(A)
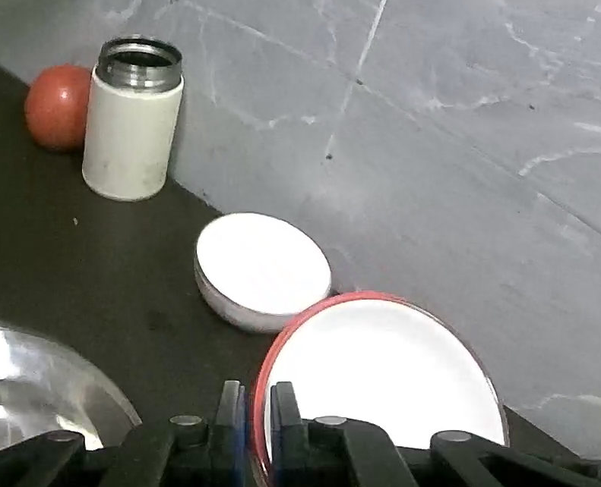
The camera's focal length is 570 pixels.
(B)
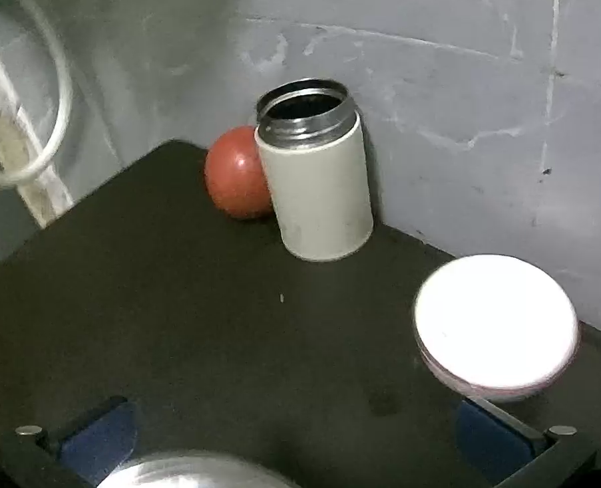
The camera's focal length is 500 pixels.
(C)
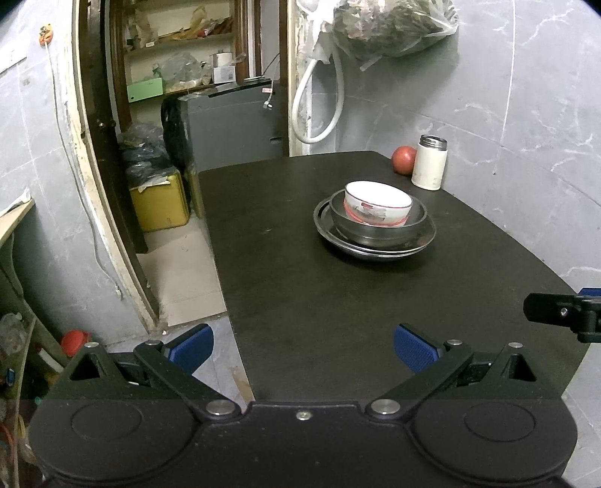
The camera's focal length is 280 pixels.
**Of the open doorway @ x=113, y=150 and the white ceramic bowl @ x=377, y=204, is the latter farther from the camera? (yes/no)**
no

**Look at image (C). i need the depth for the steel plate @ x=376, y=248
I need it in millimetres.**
approximately 326 millimeters

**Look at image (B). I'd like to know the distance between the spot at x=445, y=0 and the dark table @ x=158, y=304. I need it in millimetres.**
approximately 269 millimeters

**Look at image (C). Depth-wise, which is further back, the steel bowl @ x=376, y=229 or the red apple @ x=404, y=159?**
the red apple

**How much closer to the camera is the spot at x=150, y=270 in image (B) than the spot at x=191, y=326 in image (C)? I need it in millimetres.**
809 millimeters

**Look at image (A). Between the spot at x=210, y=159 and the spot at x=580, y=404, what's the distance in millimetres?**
approximately 324 millimeters

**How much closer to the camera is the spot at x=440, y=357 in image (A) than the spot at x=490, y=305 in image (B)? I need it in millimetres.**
67 millimeters

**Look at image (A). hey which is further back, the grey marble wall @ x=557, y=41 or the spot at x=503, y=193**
the spot at x=503, y=193

